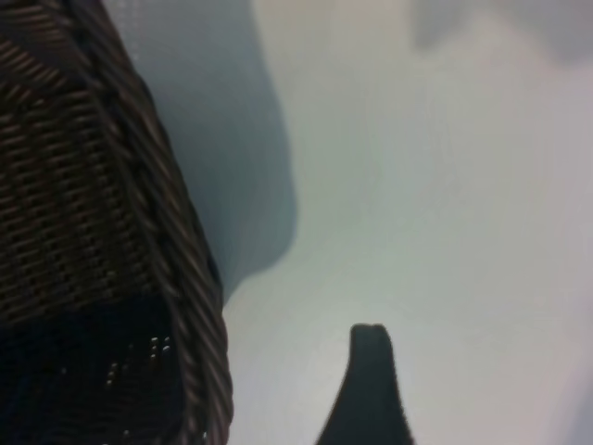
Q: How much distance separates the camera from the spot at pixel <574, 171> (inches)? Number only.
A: 8.0
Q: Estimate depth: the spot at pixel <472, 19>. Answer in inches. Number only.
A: 8.0
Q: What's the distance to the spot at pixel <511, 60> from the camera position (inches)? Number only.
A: 7.9
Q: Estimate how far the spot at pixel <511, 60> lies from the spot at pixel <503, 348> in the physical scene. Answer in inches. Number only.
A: 5.0
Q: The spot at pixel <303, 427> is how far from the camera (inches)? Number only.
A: 9.6
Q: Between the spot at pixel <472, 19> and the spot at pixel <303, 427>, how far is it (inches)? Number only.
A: 8.2
